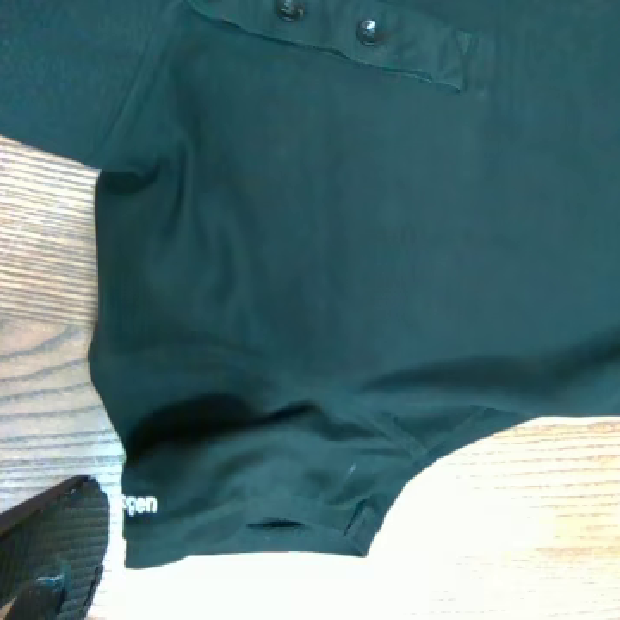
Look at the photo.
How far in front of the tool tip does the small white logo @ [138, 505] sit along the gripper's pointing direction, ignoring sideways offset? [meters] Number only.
0.137
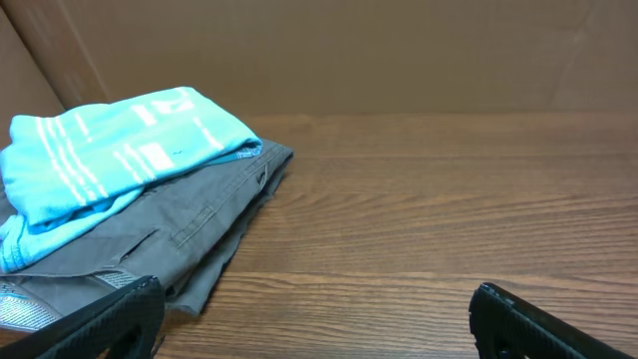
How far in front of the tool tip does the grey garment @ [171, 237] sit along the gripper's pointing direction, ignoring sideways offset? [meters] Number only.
0.130
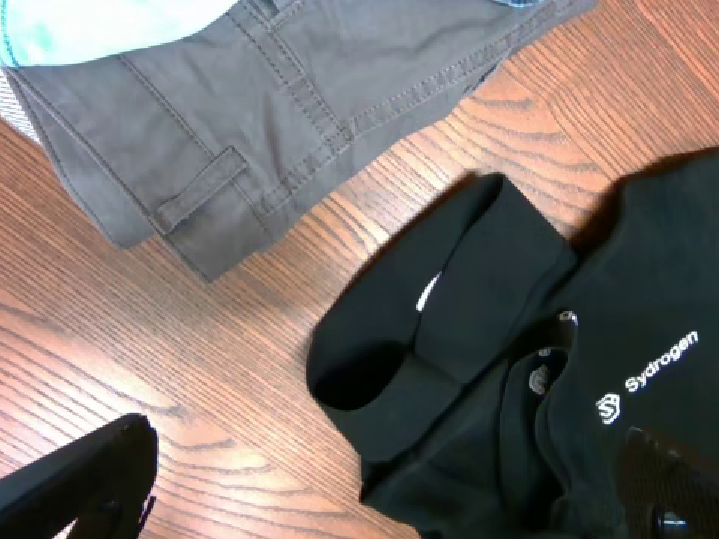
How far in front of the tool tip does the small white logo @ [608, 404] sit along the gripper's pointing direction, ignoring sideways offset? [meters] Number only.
0.193
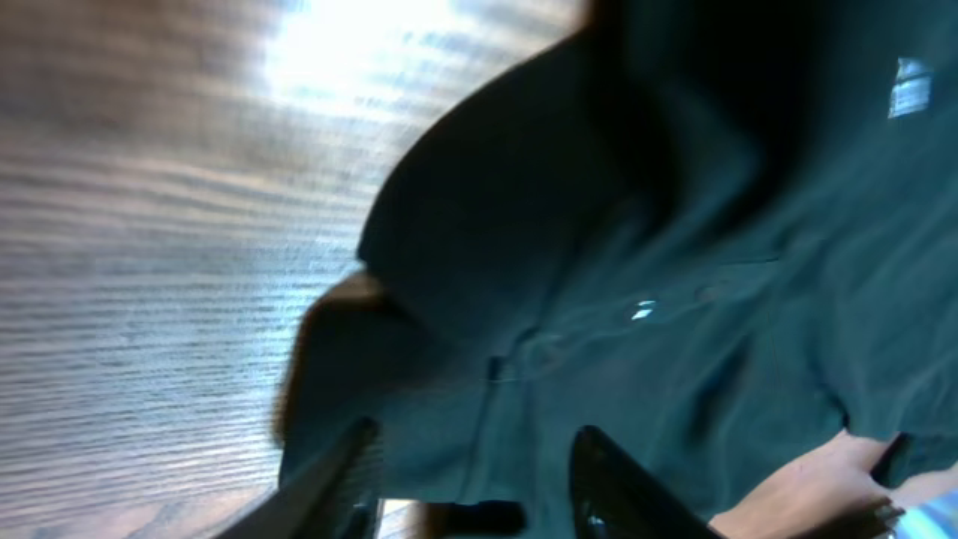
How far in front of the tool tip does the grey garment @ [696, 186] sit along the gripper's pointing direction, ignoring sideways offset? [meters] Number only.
0.077
